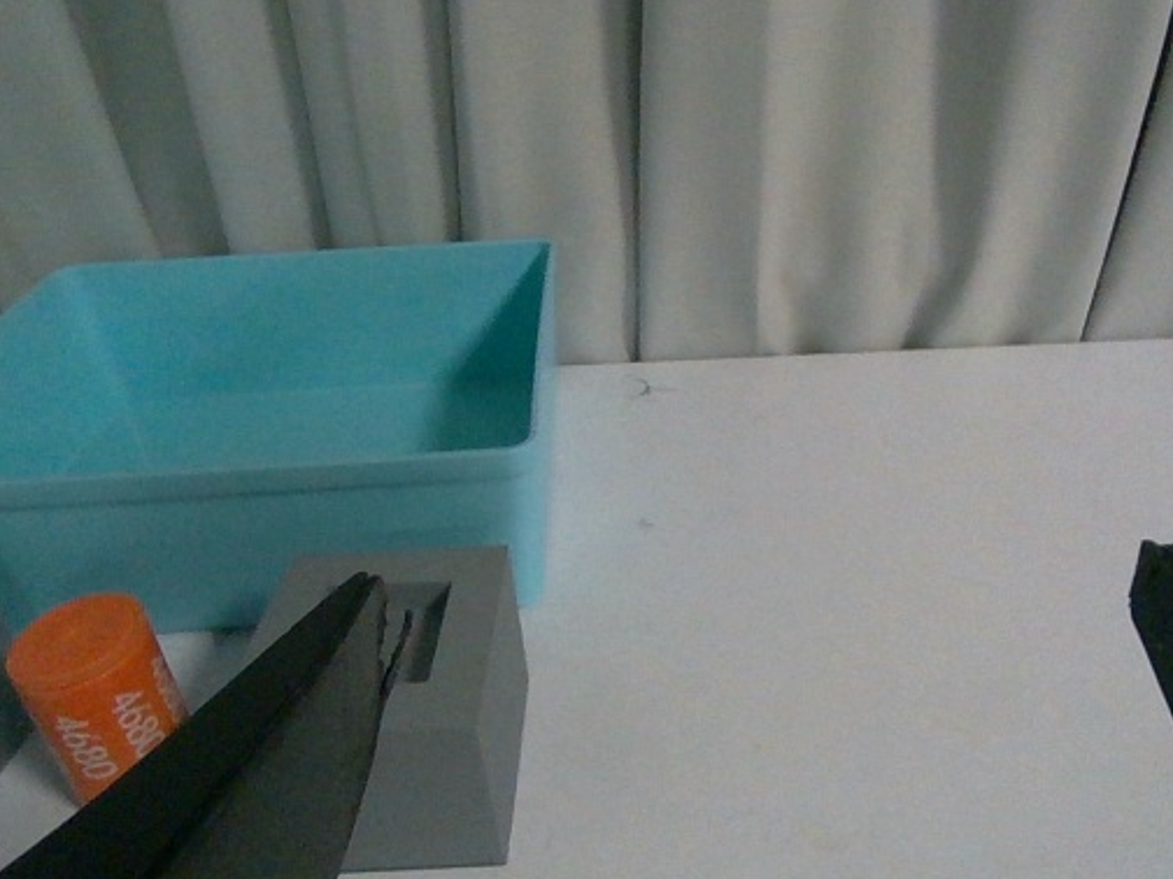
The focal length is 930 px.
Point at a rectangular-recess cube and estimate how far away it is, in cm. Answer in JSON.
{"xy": [427, 738], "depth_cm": 30.4}
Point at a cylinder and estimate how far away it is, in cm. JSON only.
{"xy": [96, 694], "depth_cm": 33.1}
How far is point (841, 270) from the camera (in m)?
0.635
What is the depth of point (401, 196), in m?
0.583
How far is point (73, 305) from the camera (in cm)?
59.0
